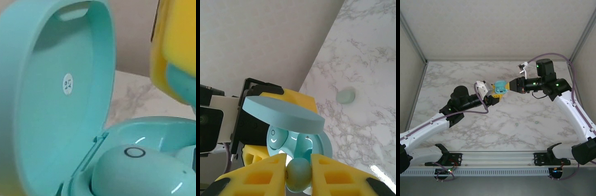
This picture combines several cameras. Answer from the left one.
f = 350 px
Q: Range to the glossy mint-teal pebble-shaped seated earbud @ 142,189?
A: 6.1 cm
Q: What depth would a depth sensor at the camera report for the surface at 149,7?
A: 75.2 cm
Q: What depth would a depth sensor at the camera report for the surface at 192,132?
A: 9.6 cm
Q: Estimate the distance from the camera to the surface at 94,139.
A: 9.5 cm
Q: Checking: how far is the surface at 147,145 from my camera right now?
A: 9.8 cm
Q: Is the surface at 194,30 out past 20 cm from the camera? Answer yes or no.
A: no
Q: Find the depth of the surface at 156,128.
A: 9.9 cm
